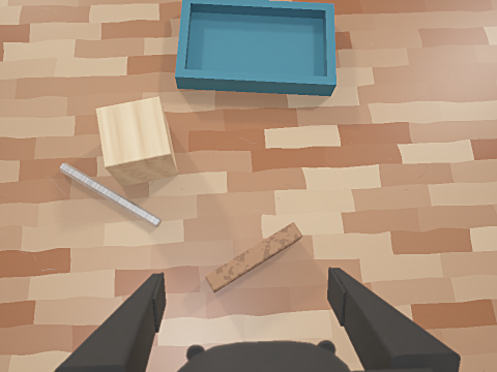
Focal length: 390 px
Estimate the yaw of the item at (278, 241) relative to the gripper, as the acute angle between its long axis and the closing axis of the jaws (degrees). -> Approx. 30 degrees.
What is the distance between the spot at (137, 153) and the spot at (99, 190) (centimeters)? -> Approx. 4.2 cm.
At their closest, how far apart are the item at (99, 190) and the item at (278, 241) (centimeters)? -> Approx. 4.0 cm.
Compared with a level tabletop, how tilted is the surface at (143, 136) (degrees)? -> Approx. 0 degrees.
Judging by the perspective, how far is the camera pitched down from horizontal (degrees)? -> Approx. 72 degrees.
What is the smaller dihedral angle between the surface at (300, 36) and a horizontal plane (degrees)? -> Approx. 0 degrees.
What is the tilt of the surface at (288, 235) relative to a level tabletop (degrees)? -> Approx. 0 degrees.
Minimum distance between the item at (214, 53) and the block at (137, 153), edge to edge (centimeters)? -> Approx. 2.6 cm.
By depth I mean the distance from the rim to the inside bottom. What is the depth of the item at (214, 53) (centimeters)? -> Approx. 0.8 cm.
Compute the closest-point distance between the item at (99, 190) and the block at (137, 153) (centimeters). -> Approx. 0.4 cm.
